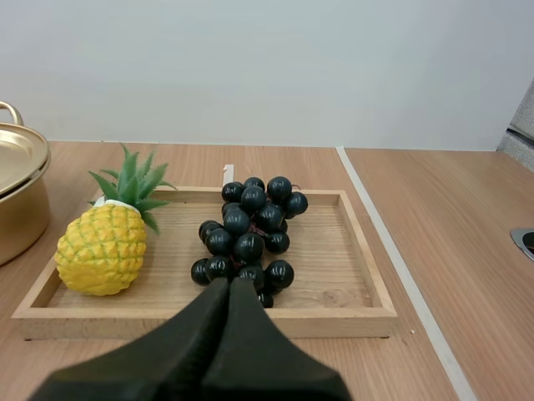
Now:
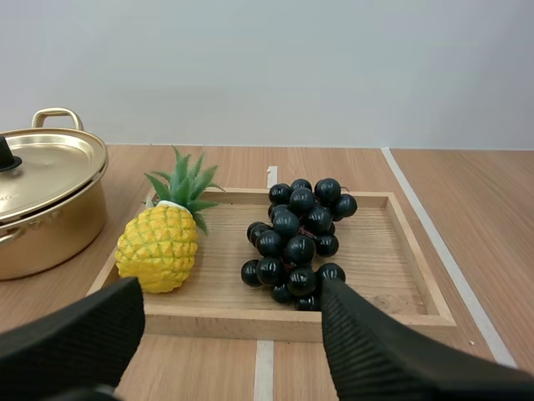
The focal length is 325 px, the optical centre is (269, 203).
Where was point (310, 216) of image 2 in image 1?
[261, 214]
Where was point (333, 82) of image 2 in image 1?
[288, 81]
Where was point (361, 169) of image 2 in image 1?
[316, 167]
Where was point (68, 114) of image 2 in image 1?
[5, 107]
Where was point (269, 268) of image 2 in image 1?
[218, 267]
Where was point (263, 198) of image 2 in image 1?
[217, 196]
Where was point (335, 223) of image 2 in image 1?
[287, 221]
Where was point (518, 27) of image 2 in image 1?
[457, 37]
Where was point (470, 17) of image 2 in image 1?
[415, 25]
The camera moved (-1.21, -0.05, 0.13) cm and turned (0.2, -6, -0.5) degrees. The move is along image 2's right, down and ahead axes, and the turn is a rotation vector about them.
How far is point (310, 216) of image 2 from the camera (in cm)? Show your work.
Match in image 1: (261, 214)
Lens distortion: small
Without the rotation = (261, 214) rotated by (-0.2, 6, 0.5) degrees = (295, 215)
Disparity in x = 295 - 310 = -15 px
Pixels from centre = 295 - 269 = 26 px
Depth = (focal length * move right - pixels from centre * move ahead) / disparity = (325 * (-1.21) - 26 * 0.13) / (-15) = (-393.25 - 3.38) / (-15) = -396.63 / (-15) = 26.4 cm
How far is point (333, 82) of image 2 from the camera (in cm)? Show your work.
Match in image 1: (288, 81)
Lens distortion: small
Without the rotation = (288, 81) rotated by (-0.2, 6, 0.5) degrees = (324, 81)
Disparity in x = 324 - 333 = -9 px, too small to triangulate
Estimated depth ≈ 42.6 cm
